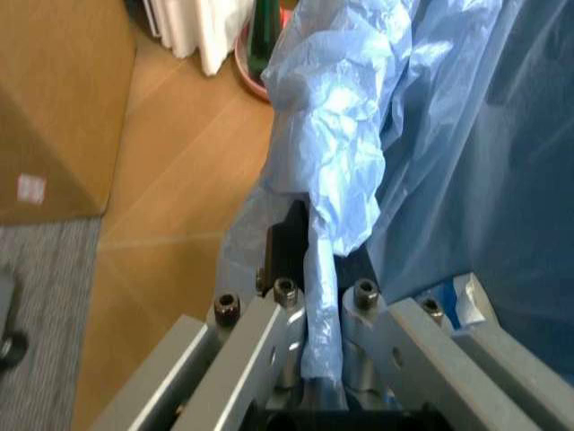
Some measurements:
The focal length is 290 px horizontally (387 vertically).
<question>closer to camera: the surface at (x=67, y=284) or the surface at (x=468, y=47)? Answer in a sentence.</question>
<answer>I'd say the surface at (x=468, y=47).</answer>
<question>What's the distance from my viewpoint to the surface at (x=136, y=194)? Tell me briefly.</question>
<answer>Approximately 51.6 centimetres.</answer>
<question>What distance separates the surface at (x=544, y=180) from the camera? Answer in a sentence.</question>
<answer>The surface at (x=544, y=180) sits about 18.2 centimetres away.</answer>
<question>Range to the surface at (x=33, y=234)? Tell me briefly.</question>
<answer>Estimated at 47.5 centimetres.</answer>
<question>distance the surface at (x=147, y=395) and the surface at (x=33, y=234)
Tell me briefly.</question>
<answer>Best guess: 56.1 centimetres.</answer>
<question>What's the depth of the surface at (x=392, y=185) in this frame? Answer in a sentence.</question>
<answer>The depth is 19.9 centimetres.</answer>
